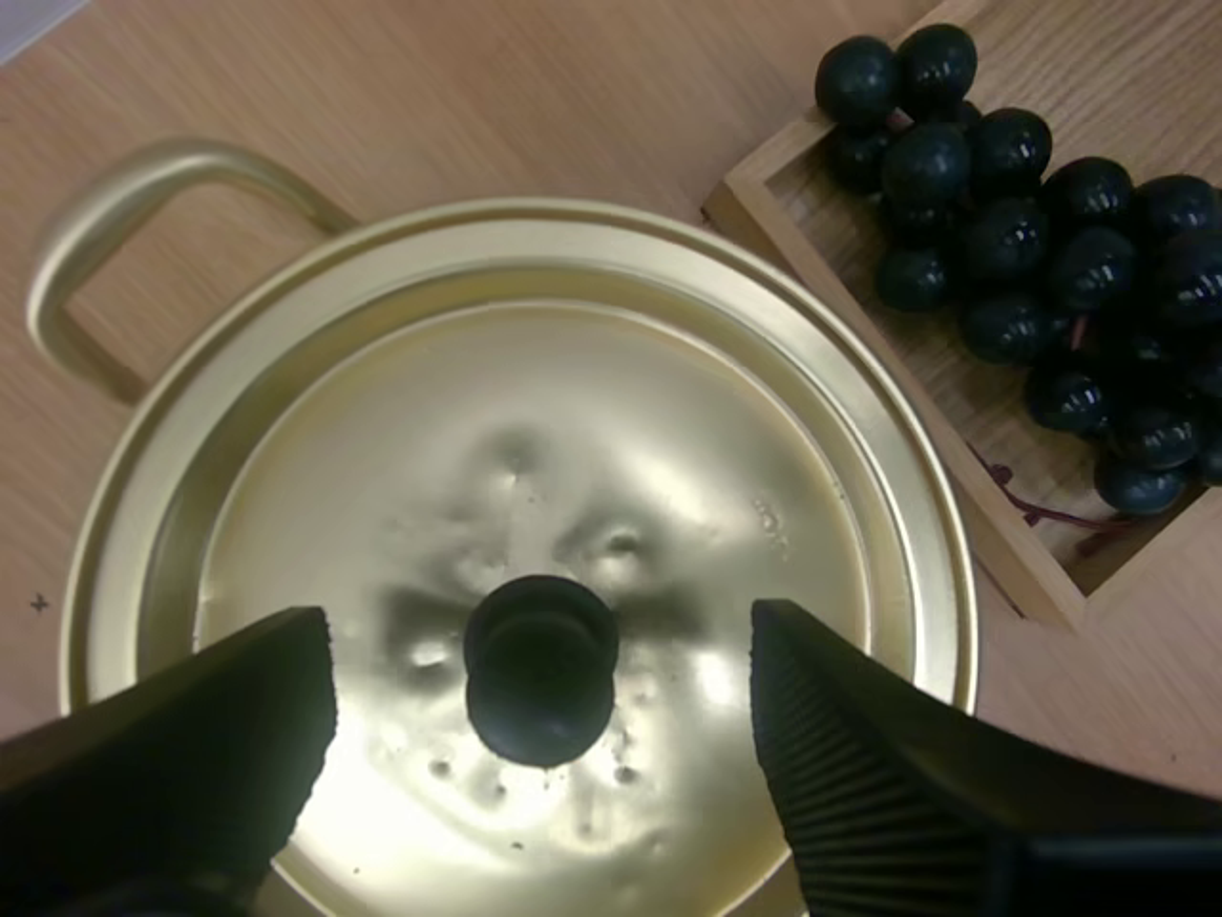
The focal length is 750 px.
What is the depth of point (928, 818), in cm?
6.1
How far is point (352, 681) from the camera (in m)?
0.14
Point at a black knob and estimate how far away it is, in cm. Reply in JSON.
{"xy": [541, 667], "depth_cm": 11.3}
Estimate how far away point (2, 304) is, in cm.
19.8
